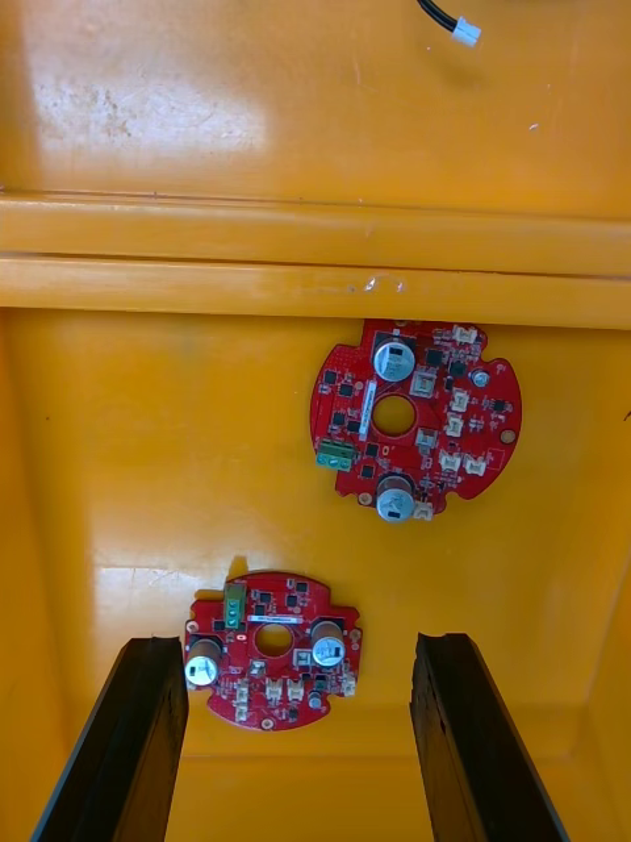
How wide do my fingers need to spread to hold the green terminal block @ (x=327, y=454)? Answer: Approximately 1.6 centimeters
